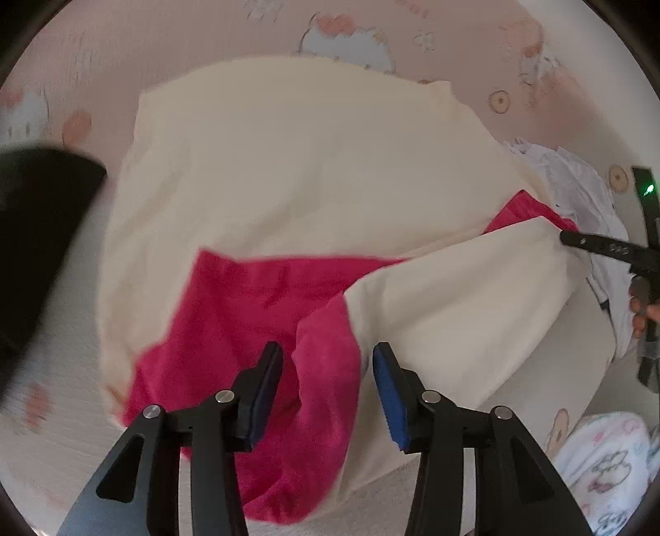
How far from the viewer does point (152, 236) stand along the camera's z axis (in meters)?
0.172

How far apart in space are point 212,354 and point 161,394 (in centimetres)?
3.9

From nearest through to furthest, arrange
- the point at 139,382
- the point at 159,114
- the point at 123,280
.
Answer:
the point at 139,382 → the point at 123,280 → the point at 159,114

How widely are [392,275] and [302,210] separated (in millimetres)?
104

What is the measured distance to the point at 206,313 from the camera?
0.132 meters

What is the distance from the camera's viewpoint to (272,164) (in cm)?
22.3

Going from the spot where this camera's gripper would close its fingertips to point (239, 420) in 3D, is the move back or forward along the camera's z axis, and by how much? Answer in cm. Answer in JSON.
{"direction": "back", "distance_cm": 6.7}

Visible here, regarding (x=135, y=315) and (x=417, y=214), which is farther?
(x=417, y=214)

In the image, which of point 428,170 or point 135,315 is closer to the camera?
point 135,315

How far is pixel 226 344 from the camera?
127 millimetres

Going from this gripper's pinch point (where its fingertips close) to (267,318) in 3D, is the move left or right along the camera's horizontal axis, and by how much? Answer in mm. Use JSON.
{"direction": "left", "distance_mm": 34}

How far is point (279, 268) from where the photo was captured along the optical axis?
0.152 metres

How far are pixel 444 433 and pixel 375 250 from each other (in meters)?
0.155

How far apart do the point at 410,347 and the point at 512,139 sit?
534 millimetres

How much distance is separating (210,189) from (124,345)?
0.149 meters

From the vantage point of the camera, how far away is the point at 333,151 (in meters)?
0.245

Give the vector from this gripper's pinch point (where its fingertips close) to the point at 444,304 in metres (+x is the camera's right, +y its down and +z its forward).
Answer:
(0.068, -0.019, 0.005)

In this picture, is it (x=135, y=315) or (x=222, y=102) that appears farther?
(x=222, y=102)

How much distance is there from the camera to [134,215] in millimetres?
177

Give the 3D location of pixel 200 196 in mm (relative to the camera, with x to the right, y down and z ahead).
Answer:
(-113, -70, 195)

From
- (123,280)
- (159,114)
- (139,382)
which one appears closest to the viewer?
(139,382)

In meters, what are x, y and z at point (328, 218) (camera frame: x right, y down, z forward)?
(0.000, -0.048, 0.203)

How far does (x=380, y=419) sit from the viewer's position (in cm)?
11.0

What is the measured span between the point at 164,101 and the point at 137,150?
0.084 meters

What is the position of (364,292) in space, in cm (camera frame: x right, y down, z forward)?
(1.8, 0.8, 12.5)

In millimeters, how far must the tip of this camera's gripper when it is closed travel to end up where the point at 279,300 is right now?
38

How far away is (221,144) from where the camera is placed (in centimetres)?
22.4
